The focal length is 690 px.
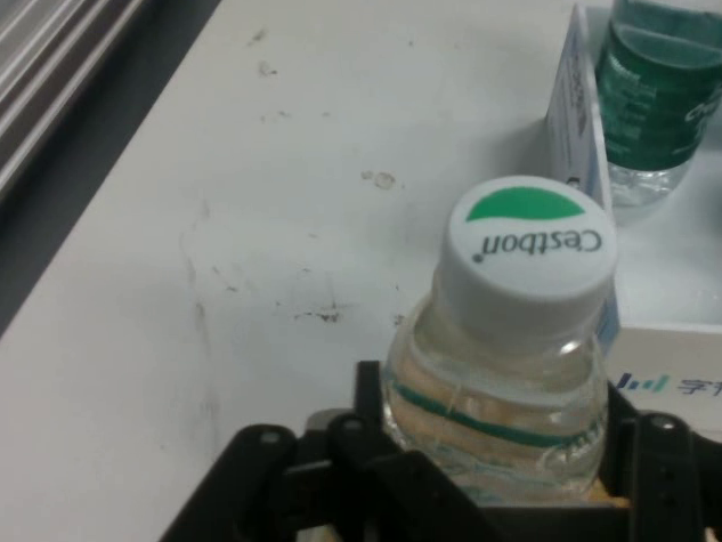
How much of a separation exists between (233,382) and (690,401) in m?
0.200

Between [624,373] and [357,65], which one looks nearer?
[624,373]

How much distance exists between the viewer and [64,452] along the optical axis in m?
0.311

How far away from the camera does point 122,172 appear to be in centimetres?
41.1

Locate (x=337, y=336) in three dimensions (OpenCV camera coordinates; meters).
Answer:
(-0.012, 0.032, 0.341)

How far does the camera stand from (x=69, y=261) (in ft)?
1.226

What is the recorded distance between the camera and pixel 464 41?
0.475 m

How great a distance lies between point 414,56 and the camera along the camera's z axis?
0.467 metres

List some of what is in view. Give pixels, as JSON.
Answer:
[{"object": "bottle", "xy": [496, 373]}]

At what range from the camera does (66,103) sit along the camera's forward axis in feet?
1.897

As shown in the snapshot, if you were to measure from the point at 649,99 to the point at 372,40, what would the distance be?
0.724ft

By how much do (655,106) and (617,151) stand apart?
0.032 meters

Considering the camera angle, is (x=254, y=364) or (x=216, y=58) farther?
(x=216, y=58)

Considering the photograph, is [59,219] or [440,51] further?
[59,219]

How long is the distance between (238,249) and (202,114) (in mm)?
114

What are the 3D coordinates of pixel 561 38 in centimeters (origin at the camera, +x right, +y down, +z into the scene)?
(13.7, -15.9, 47.5)

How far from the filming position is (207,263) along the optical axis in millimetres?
370

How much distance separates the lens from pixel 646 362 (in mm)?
263
